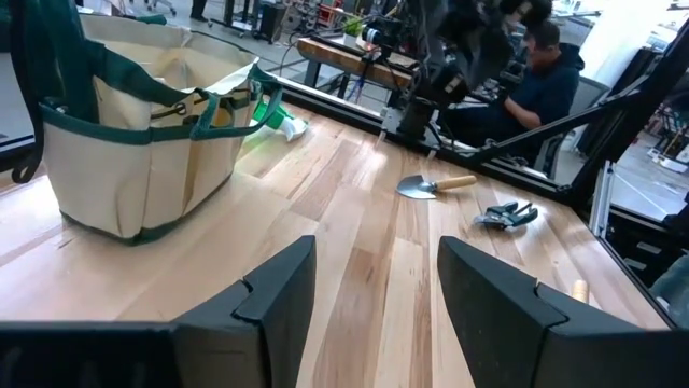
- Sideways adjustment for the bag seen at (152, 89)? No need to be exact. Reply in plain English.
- Maybe 138 millimetres left.
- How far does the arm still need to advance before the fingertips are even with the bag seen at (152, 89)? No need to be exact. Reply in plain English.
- I'd say 140 millimetres.
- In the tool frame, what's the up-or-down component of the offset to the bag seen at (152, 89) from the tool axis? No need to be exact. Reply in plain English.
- Target offset 44 millimetres up.
